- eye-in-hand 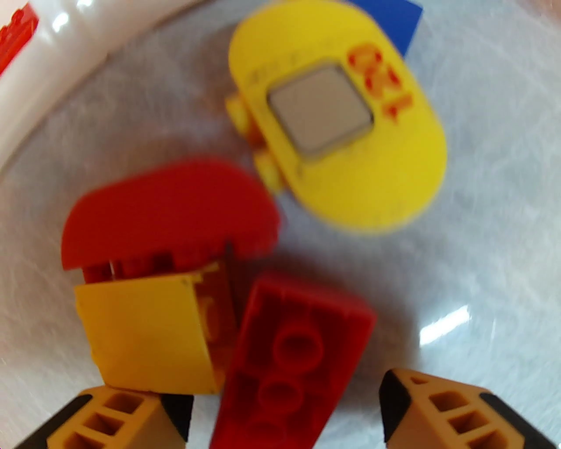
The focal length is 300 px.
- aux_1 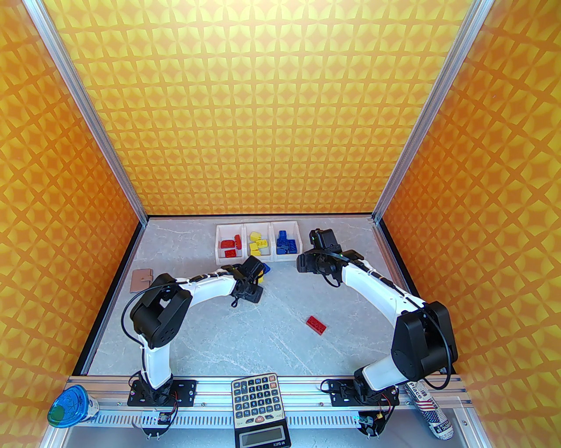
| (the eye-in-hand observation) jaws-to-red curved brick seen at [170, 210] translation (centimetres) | left 1.9, up 5.9, back 0.3 |
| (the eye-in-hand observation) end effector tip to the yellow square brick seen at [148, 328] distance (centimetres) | 4.5 |
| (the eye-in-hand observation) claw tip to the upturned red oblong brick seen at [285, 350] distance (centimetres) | 2.5 |
